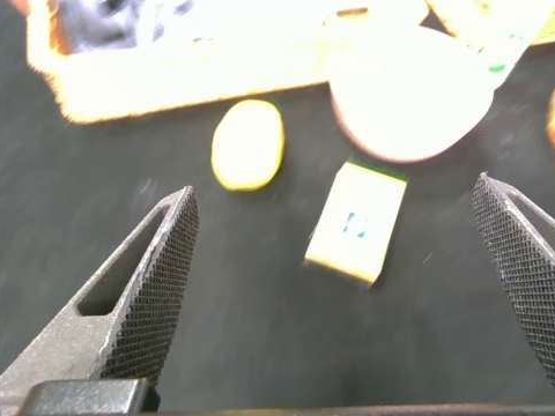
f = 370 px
> Seen from the wrist camera, is moving the card box at column 355, row 222 toward the lemon a move to the right or to the left?
left
> The lemon doesn't move. Which direction in the frame, up or down, does the card box at column 355, row 222 have to travel to reach it?
up
> Would the robot find the lemon narrow enough for its fingers, which open to 5 inches?
yes
